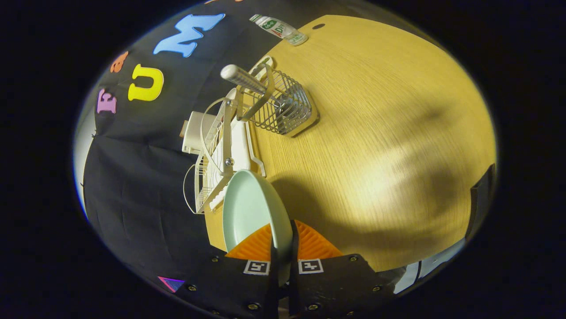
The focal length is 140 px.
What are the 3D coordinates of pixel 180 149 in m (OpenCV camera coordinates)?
(-0.821, -0.140, 0.897)

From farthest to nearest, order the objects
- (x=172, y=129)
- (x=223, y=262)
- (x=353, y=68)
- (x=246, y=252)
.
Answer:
(x=172, y=129) > (x=353, y=68) > (x=246, y=252) > (x=223, y=262)

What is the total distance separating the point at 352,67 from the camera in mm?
168

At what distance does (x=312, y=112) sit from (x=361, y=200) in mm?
148

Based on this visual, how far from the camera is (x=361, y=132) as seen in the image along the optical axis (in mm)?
159

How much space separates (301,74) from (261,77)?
0.181 metres

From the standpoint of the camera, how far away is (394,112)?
0.418 feet

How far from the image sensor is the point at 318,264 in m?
0.064

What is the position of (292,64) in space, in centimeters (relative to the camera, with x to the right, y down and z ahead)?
(1.5, -29.1, 27.7)

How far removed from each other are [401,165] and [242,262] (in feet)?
0.572

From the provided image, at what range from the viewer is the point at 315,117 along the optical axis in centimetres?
19.9

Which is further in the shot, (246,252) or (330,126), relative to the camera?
(330,126)

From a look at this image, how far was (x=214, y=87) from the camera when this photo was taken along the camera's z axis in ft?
1.973

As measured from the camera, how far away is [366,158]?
151mm

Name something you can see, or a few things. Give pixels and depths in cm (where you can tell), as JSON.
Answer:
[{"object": "spoon", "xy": [243, 79]}, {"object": "light wooden table", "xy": [389, 133], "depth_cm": 13.3}, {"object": "cream wire dish rack", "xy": [216, 155]}, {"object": "pale mint-green plate", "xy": [250, 208]}, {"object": "metal wire basket", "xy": [283, 104]}, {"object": "plastic bottle", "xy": [278, 29]}]

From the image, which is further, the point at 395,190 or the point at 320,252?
the point at 395,190

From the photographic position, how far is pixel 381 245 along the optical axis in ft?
0.378

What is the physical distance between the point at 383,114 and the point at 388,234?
0.162m
